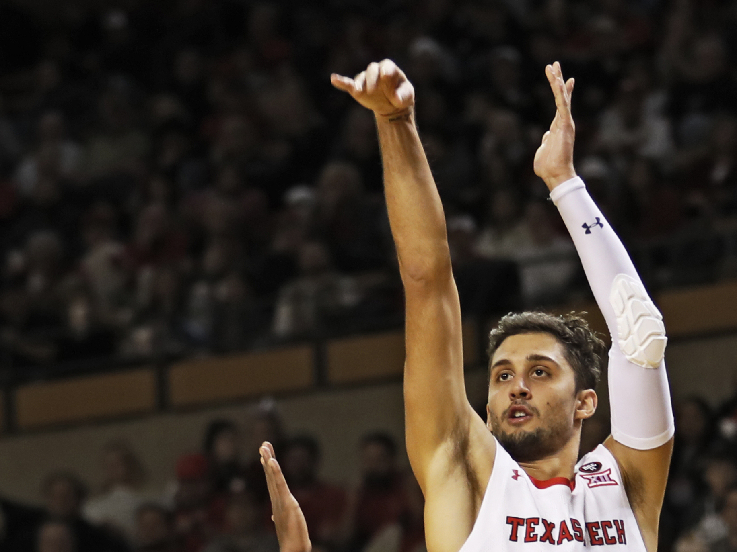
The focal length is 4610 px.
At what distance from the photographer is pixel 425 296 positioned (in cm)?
985

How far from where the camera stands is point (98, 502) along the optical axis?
91.0ft

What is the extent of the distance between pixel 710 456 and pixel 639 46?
8.42 metres

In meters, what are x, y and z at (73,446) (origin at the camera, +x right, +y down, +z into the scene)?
(-1.90, 1.10, 29.82)

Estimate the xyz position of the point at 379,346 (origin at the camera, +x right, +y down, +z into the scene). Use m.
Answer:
(0.07, 0.42, 27.88)

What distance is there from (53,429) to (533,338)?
1995 cm

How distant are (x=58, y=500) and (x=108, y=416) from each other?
11.1 feet

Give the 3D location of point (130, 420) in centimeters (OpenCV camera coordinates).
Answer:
(-151, 92, 2934)

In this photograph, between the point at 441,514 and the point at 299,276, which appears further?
the point at 299,276

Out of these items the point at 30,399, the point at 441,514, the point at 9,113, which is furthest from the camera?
the point at 9,113

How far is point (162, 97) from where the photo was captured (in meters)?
33.8

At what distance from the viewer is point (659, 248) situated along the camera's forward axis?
2601 centimetres

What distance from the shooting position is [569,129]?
10.5 m

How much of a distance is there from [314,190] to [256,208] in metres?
0.40

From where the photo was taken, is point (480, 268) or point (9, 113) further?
point (9, 113)

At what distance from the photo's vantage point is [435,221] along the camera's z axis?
9.97 meters

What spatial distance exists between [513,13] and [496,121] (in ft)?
14.0

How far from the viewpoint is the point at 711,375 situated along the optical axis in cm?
2661

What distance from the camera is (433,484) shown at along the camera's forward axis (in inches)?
388

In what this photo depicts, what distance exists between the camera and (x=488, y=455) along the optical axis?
998cm

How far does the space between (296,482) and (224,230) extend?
4862 millimetres

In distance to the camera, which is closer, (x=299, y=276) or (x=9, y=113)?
(x=299, y=276)

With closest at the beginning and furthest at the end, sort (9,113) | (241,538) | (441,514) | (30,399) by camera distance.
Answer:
1. (441,514)
2. (241,538)
3. (30,399)
4. (9,113)
